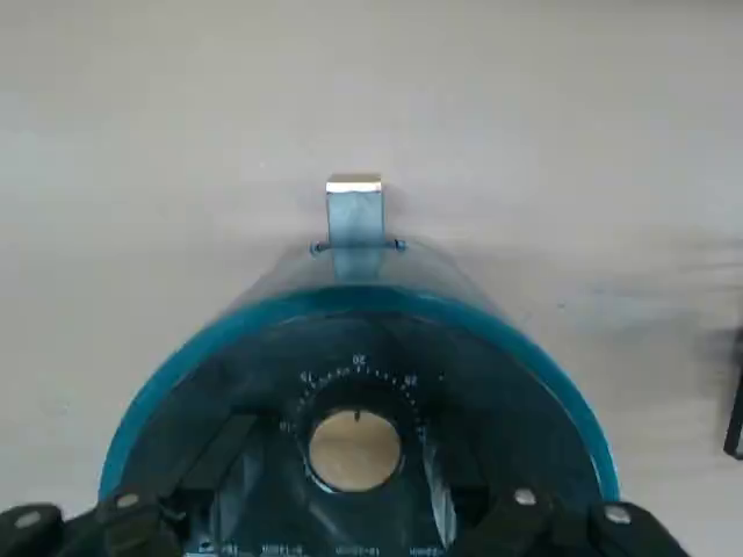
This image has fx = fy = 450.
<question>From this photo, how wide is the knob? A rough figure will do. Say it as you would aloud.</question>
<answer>Three centimetres</answer>
